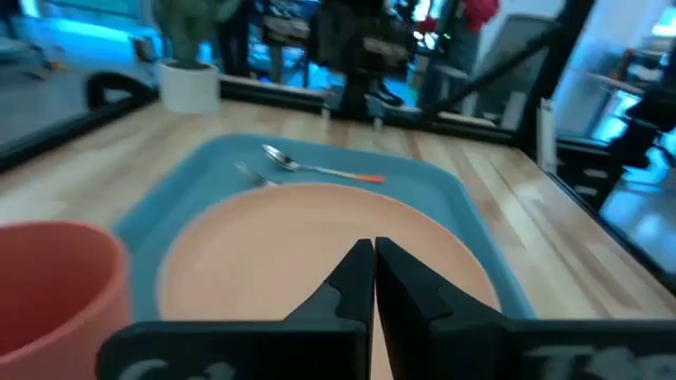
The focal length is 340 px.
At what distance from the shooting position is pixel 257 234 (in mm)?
325

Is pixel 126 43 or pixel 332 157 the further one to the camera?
pixel 126 43

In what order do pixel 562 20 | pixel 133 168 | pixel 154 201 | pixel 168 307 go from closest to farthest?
pixel 168 307 < pixel 154 201 < pixel 133 168 < pixel 562 20

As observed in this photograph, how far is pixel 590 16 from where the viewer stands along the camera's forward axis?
58.4 centimetres

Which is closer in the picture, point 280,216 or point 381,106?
point 280,216

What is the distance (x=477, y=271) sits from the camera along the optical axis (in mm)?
290

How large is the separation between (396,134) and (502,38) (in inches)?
56.76

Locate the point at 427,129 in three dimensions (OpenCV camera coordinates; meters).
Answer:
(0.176, -0.132, 0.700)

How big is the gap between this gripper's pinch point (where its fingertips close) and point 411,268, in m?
0.029

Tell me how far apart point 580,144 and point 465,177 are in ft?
1.219

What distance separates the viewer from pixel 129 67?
3241 millimetres

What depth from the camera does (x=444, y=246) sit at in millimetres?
320

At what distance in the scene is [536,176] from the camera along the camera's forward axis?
585 millimetres

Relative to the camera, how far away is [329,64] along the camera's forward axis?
0.392 metres

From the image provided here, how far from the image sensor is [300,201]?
35.8cm

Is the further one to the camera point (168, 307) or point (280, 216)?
point (280, 216)

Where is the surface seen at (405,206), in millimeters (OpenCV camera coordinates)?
(66, 13, 352)

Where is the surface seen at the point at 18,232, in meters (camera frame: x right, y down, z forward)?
(-0.144, 0.017, 0.151)

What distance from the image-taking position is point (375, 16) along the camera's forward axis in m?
0.404

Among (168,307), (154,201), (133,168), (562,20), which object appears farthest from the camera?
(562,20)

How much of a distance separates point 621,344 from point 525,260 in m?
0.380

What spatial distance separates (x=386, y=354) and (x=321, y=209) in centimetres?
16.6

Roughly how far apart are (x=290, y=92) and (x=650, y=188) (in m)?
3.529

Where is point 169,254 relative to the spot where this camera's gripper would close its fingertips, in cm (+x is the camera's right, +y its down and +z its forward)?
(-14.5, 2.9, 15.9)

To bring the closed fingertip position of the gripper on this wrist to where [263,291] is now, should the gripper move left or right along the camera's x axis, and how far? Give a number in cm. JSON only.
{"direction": "left", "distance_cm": 7.1}

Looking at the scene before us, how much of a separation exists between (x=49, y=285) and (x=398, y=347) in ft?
0.573

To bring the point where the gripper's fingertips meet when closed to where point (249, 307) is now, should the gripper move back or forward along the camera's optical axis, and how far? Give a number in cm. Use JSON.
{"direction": "forward", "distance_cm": 14.4}
